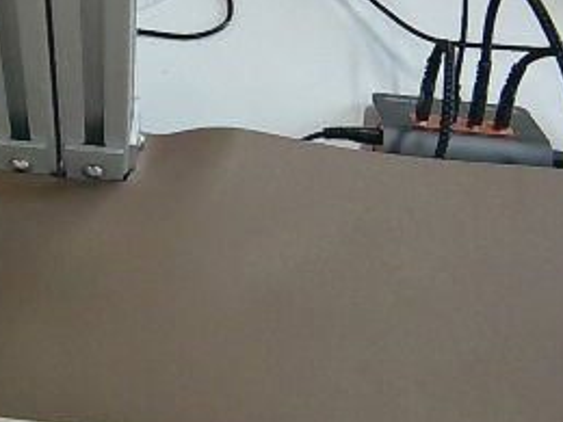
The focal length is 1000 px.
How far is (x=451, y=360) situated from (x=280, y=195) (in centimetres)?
9.9

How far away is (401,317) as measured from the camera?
0.431 metres

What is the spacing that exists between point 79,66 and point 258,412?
0.152m

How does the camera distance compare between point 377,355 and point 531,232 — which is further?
point 531,232

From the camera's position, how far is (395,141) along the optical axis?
0.565 m

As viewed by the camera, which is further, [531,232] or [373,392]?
[531,232]

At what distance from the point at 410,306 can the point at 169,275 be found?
101 mm

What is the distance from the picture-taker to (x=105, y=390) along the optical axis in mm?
394

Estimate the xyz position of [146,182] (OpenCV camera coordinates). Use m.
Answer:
(-0.060, -0.012, 0.446)

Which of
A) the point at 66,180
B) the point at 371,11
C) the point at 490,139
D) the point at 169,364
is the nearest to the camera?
the point at 169,364

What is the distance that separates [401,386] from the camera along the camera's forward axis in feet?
1.361

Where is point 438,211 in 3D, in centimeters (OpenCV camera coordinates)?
(6.9, -0.1, 46.0)

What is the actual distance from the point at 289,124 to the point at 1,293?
0.247m

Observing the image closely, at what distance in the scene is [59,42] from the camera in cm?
37.0

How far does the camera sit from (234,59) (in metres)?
0.627

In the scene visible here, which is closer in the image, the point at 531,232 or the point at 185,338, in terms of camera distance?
the point at 185,338

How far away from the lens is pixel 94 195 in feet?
1.438

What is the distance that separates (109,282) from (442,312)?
0.457ft

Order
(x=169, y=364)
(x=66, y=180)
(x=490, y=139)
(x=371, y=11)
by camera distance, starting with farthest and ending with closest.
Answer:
(x=371, y=11), (x=490, y=139), (x=66, y=180), (x=169, y=364)

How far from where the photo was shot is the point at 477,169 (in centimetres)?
47.6

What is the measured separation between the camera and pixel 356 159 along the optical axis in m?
0.468

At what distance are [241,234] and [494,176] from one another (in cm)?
12.2

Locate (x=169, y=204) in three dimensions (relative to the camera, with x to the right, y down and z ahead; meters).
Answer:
(-0.049, -0.003, 0.442)
